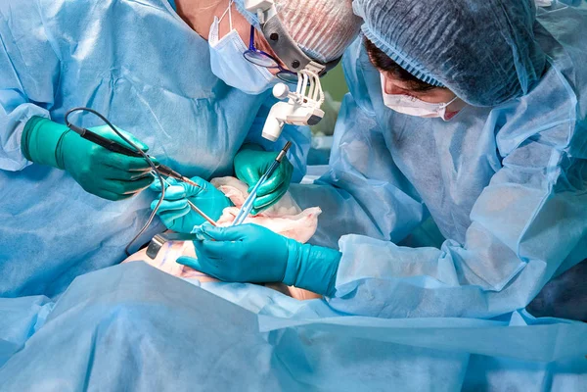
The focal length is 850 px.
Input: I want to know how far the electrosurgical pencil near x=120, y=147 is from the camera. A rough figure will do.
Output: 1.2 m.
Input: Between the black cable near x=138, y=151 and the surgical loupes near x=295, y=105, what's the distance? A rough figure will do.
Output: 0.2 m.
Input: How far away from the viewer does the teal surgical glove near x=263, y=259 sit? A rough figure will do.
Output: 1.2 m.
Input: the surgical mask near x=414, y=105 further than 1.8 m from cam
Output: No.
